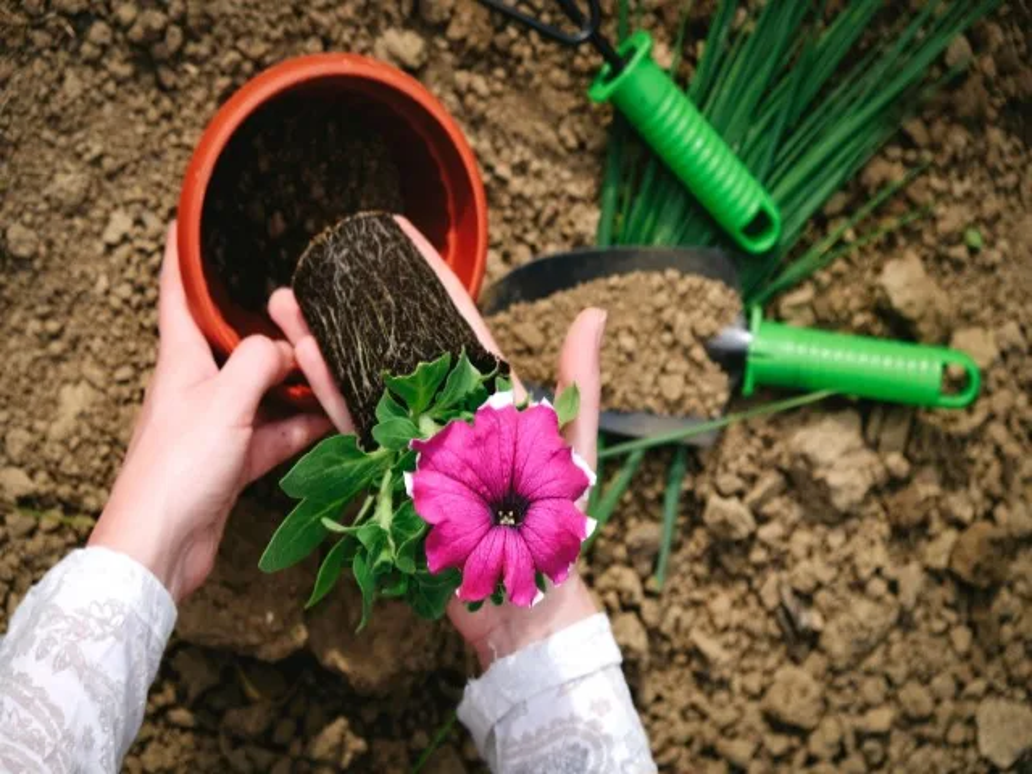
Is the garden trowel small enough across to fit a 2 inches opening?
no
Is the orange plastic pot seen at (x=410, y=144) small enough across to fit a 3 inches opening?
no
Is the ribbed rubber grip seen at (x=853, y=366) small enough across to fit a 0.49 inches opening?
no
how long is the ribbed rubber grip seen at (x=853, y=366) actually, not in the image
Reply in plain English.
I'd guess 4.6 inches.
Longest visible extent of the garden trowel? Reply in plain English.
I'd guess 9.7 inches.
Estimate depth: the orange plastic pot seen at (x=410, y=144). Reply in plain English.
I'd estimate 31.9 inches.
